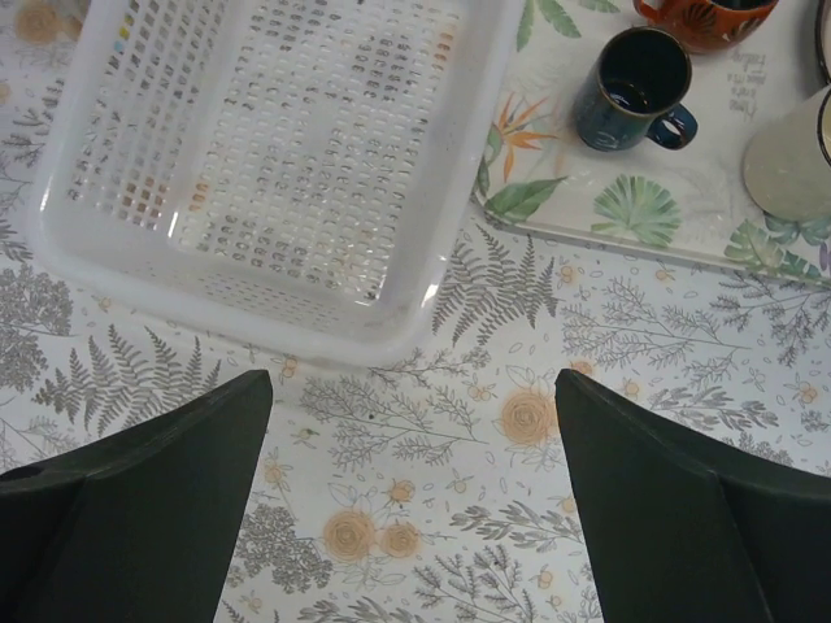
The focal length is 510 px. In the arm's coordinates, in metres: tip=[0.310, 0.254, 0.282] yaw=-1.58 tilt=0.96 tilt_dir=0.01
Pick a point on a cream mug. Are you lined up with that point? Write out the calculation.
Cream mug: pixel (788, 162)
Spot straight below the gripper: (422, 370)
Gap right in the picture ≈ 0.262 m
Gap up in the picture ≈ 0.149 m
Picture right, in the arm's axes = (cos(yaw), sin(yaw)) = (cos(-1.58), sin(-1.58)) = (-0.009, -1.000)
Picture up, in the arm's axes = (-sin(yaw), cos(yaw)) = (1.000, -0.009)
Move = gap right · picture right + gap up · picture up = 0.262 · (-0.009, -1.000) + 0.149 · (1.000, -0.009) = (0.147, -0.263) m
New position = tip + move = (0.310, 0.254) + (0.147, -0.263) = (0.457, -0.009) m
Distance to move = √(0.147² + (-0.263)²) = 0.301 m
Lined up (within 0.02 m)? 0.301 ≥ 0.02, so no
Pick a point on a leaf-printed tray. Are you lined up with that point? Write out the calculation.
Leaf-printed tray: pixel (623, 213)
Spot straight below the gripper: (422, 370)
Gap right in the picture ≈ 0.165 m
Gap up in the picture ≈ 0.130 m
Picture right, in the arm's axes = (cos(yaw), sin(yaw)) = (cos(-1.58), sin(-1.58)) = (-0.009, -1.000)
Picture up, in the arm's axes = (-sin(yaw), cos(yaw)) = (1.000, -0.009)
Move = gap right · picture right + gap up · picture up = 0.165 · (-0.009, -1.000) + 0.130 · (1.000, -0.009) = (0.129, -0.166) m
New position = tip + move = (0.310, 0.254) + (0.129, -0.166) = (0.439, 0.088) m
Distance to move = √(0.129² + (-0.166)²) = 0.210 m
Lined up (within 0.02 m)? 0.210 ≥ 0.02, so no
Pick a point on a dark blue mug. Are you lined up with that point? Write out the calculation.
Dark blue mug: pixel (634, 88)
Spot straight below the gripper: (422, 370)
Gap right in the picture ≈ 0.156 m
Gap up in the picture ≈ 0.208 m
Picture right, in the arm's axes = (cos(yaw), sin(yaw)) = (cos(-1.58), sin(-1.58)) = (-0.009, -1.000)
Picture up, in the arm's axes = (-sin(yaw), cos(yaw)) = (1.000, -0.009)
Move = gap right · picture right + gap up · picture up = 0.156 · (-0.009, -1.000) + 0.208 · (1.000, -0.009) = (0.207, -0.158) m
New position = tip + move = (0.310, 0.254) + (0.207, -0.158) = (0.517, 0.096) m
Distance to move = √(0.207² + (-0.158)²) = 0.260 m
Lined up (within 0.02 m)? 0.260 ≥ 0.02, so no
